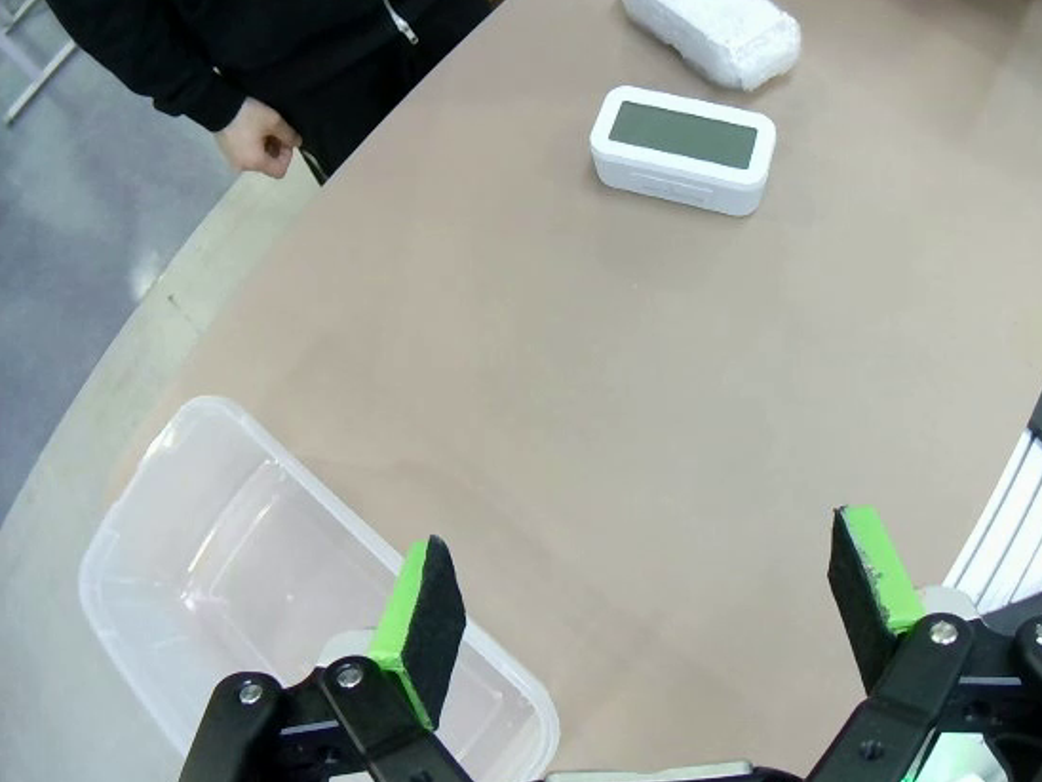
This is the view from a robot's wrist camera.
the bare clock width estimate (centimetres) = 8
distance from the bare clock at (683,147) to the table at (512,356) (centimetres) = 20
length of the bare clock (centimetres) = 13
